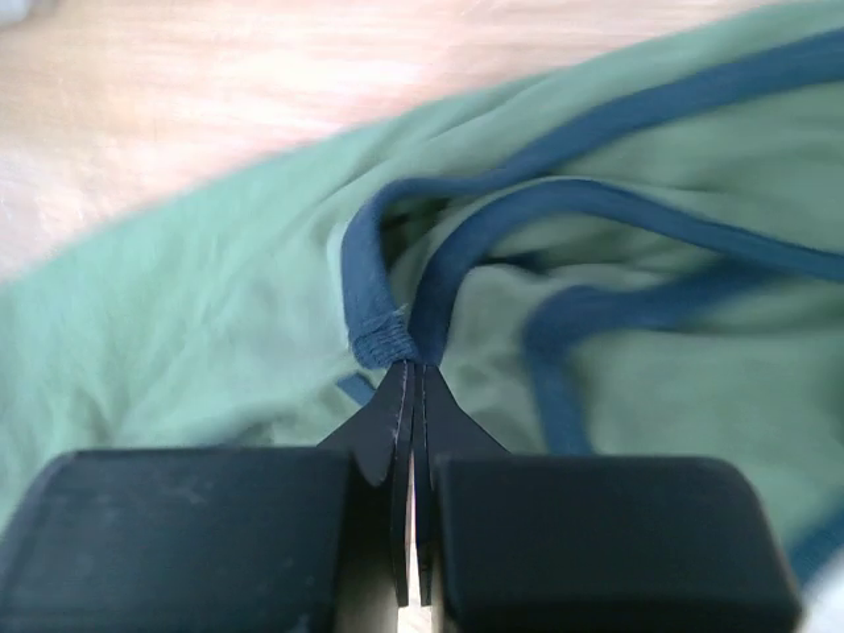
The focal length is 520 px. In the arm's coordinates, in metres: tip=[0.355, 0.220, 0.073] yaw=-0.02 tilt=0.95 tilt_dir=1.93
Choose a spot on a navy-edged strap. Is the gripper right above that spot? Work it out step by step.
Navy-edged strap: at (805, 62)
Where the gripper would land: (477, 361)
Offset right in the image ≈ 0.101 m
Offset up in the image ≈ 0.094 m
Image right, in the arm's axes = (cos(yaw), sin(yaw)) = (cos(-0.02), sin(-0.02)) = (1.000, -0.020)
Image up, in the arm's axes = (-sin(yaw), cos(yaw)) = (0.020, 1.000)
Move = offset right × image right + offset up × image up = 0.101 × (1.000, -0.020) + 0.094 × (0.020, 1.000) = (0.103, 0.092) m
Target = tip + move = (0.355, 0.220) + (0.103, 0.092) = (0.458, 0.312) m
Length of the move = √(0.103² + 0.092²) = 0.138 m
Lined up (within 0.02 m)? 0.138 ≥ 0.02, so no
